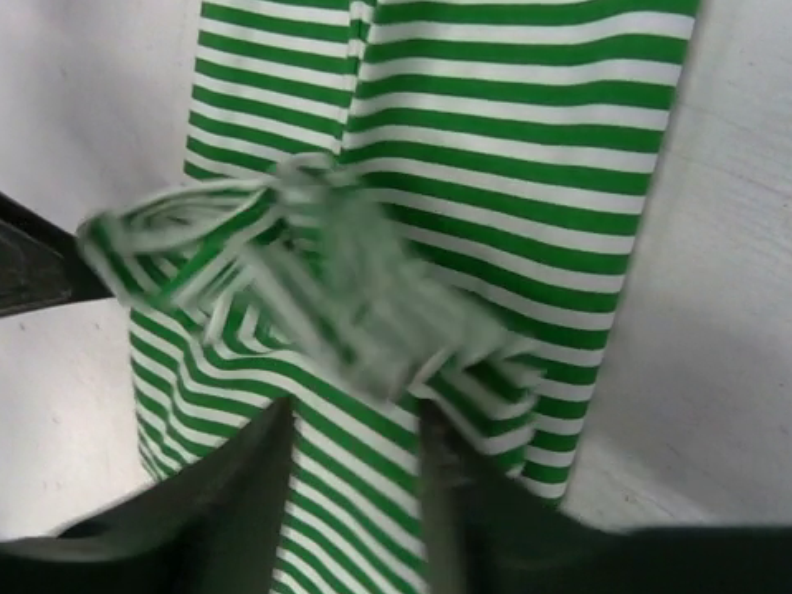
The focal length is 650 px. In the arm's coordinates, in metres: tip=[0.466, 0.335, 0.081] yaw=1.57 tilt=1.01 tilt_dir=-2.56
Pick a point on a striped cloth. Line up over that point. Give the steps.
Striped cloth: pixel (490, 81)
Spot straight below the gripper: (486, 383)
Error right in the picture ≈ 0.002 m
Error up in the picture ≈ 0.084 m
Picture right, in the arm's axes = (cos(yaw), sin(yaw)) = (cos(1.57), sin(1.57)) = (0.001, 1.000)
Picture up, in the arm's axes = (-sin(yaw), cos(yaw)) = (-1.000, 0.001)
Move = error right * picture right + error up * picture up = 0.002 * (0.001, 1.000) + 0.084 * (-1.000, 0.001) = (-0.084, 0.002) m
New position = tip + move = (0.466, 0.335) + (-0.084, 0.002) = (0.382, 0.337) m
Distance to move = sqrt((-0.084)^2 + 0.002^2) = 0.084 m
Lined up to begin with (within 0.02 m)? 0.084 >= 0.02, so no
